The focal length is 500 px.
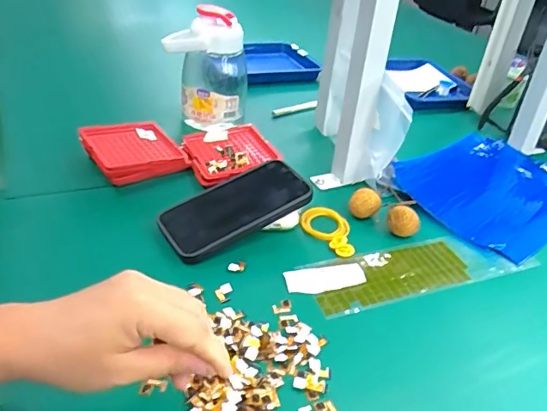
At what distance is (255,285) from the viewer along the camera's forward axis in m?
0.48

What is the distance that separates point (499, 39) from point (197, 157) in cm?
53.7

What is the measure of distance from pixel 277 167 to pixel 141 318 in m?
0.32

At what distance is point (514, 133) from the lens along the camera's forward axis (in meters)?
0.77

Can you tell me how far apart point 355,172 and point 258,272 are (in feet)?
0.71

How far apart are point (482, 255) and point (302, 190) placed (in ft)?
0.72

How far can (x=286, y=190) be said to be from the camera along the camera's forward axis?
0.55 meters

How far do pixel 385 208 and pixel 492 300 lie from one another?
0.515ft

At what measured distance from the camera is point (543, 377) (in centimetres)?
42.4

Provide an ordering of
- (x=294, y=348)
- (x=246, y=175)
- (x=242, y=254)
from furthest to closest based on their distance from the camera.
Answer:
(x=246, y=175)
(x=242, y=254)
(x=294, y=348)

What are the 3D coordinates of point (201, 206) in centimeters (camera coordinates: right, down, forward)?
(-7.8, 0.1, 54.5)

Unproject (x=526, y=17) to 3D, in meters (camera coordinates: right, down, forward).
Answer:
(0.409, -0.303, 0.794)

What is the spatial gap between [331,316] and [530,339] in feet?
0.61

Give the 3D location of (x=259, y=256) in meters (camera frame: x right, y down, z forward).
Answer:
(-0.014, 0.053, 0.521)

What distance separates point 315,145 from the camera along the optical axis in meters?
0.76

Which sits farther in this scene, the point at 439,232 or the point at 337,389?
the point at 439,232

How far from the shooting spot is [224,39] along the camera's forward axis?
0.69m

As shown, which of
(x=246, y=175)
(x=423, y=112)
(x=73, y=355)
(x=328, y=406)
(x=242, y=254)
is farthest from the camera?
(x=423, y=112)

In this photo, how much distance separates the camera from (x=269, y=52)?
1036 mm

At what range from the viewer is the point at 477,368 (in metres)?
0.43

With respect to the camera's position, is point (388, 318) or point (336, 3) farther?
point (336, 3)

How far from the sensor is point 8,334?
0.939 ft

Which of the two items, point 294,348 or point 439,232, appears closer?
point 294,348
